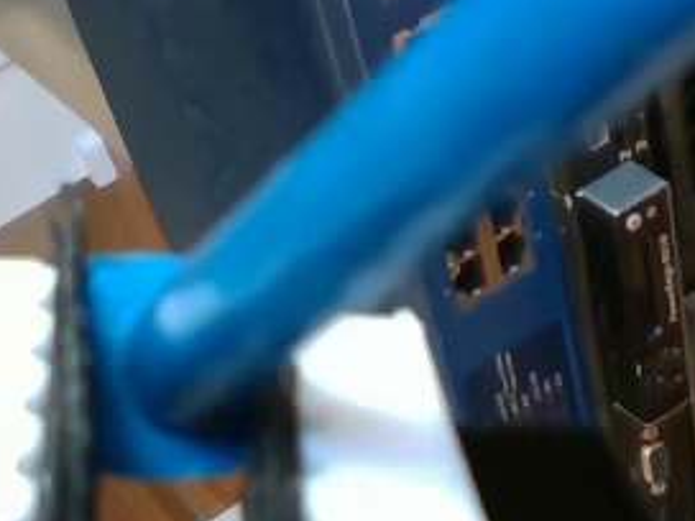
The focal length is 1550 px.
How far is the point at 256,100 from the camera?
0.434 m

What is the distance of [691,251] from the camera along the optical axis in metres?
0.442

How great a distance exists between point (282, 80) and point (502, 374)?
9.6 cm

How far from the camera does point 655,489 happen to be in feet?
1.583

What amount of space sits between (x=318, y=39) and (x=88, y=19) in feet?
0.628

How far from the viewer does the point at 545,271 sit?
1.350 ft

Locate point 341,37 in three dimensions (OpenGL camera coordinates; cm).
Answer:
(-0.2, 5.1, -36.5)

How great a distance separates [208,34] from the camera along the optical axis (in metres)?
0.439

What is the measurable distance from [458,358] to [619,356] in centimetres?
6.6

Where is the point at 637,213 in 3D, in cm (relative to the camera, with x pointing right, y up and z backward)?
(7.5, 1.2, -41.5)

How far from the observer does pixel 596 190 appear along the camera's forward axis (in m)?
0.412

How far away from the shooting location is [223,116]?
0.466 m

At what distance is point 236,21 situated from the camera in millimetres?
416

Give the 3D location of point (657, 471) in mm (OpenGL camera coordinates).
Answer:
(94, -64, -479)

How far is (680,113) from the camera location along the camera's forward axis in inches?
16.42
